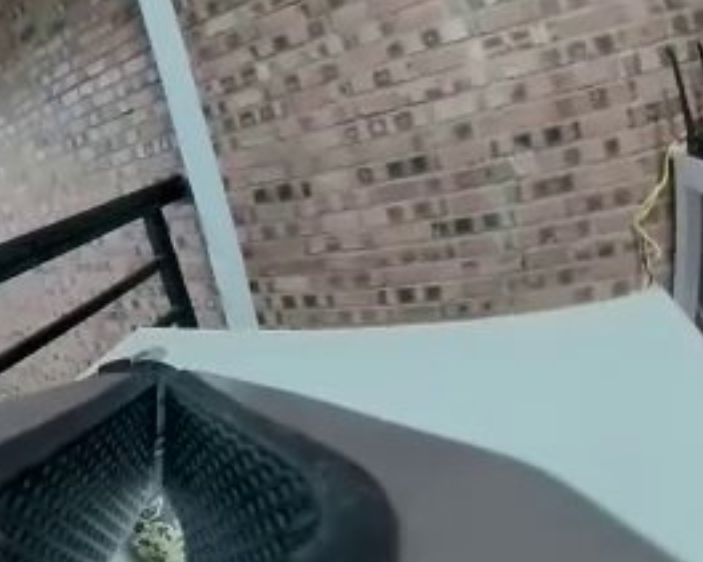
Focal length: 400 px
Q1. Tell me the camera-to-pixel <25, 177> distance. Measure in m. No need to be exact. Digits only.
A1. 1.34

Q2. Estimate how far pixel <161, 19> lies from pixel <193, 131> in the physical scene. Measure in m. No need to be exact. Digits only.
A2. 0.34

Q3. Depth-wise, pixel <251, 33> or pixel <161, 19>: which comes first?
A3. pixel <161, 19>

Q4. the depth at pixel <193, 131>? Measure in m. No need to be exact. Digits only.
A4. 0.98

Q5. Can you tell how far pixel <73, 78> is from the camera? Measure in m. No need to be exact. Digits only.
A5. 1.10

